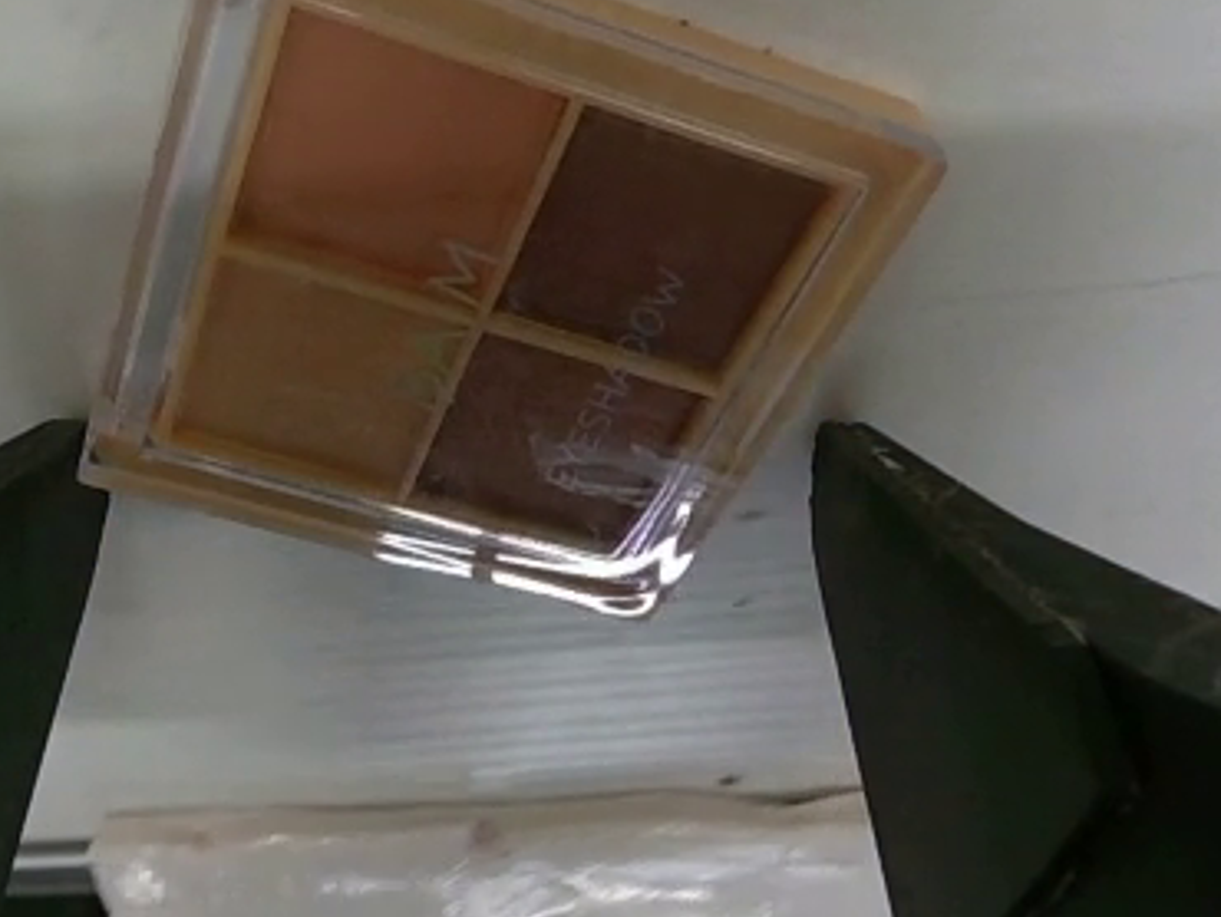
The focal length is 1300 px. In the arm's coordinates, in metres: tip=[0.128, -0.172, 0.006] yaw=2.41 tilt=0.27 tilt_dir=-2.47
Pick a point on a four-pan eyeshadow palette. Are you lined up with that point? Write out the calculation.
Four-pan eyeshadow palette: at (516, 291)
Going straight down, the gripper lands at: (449, 448)
Offset right in the picture ~ 0.007 m
Offset up in the picture ~ 0.029 m
Picture right, in the arm's axes = (cos(yaw), sin(yaw)) = (cos(2.41), sin(2.41)) = (-0.744, 0.668)
Picture up, in the arm's axes = (-sin(yaw), cos(yaw)) = (-0.668, -0.744)
Move = offset right * picture right + offset up * picture up = 0.007 * (-0.744, 0.668) + 0.029 * (-0.668, -0.744) = (-0.025, -0.017) m
Goal = tip + move = (0.128, -0.172) + (-0.025, -0.017) = (0.103, -0.189) m
Length of the move = sqrt((-0.025)**2 + (-0.017)**2) = 0.030 m
Lined up (within 0.02 m)? 0.030 >= 0.02, so no
